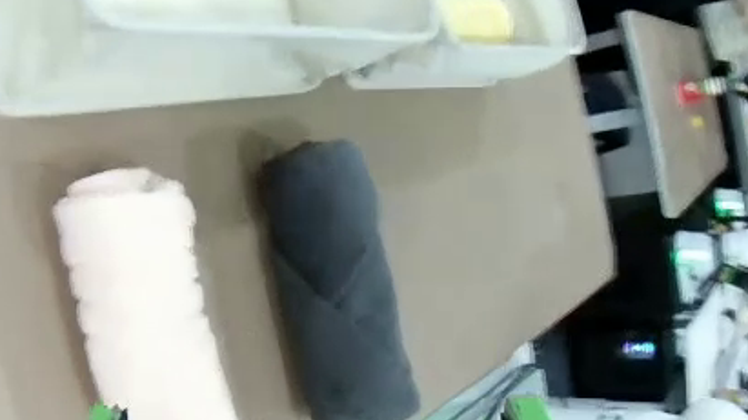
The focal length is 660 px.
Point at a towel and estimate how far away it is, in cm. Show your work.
Location: (317, 195)
Opposite edges: (281, 303), (391, 280)
Apparent size = √((391 - 281)² + (303 - 280)²) = 112 px
Real size ≈ 7.8 cm
Depth = focal length · real size / apparent size = 660 · 7.8 / 112 = 46.0 cm
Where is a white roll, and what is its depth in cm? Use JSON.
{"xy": [122, 219], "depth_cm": 33.5}
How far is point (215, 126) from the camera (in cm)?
46.1
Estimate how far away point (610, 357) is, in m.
2.619
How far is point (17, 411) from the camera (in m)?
0.341
